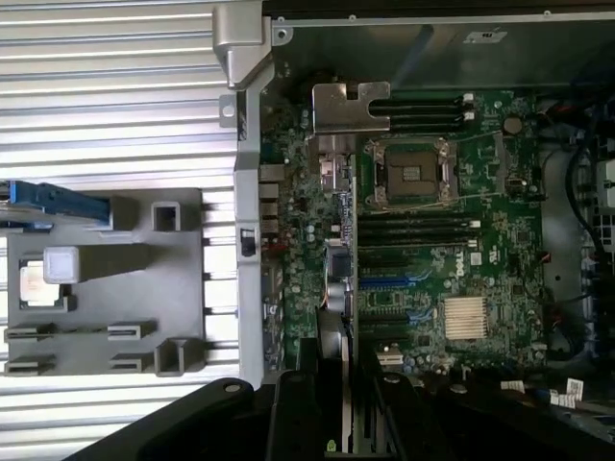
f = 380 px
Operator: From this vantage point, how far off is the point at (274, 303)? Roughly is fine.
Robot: 31 cm.
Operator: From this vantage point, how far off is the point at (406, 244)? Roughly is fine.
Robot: 41 cm.
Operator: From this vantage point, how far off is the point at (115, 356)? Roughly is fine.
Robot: 41 cm.
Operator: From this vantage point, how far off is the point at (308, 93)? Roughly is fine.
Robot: 40 cm.
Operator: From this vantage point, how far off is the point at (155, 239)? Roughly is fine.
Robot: 43 cm.
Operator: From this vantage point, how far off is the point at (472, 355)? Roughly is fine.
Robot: 41 cm.
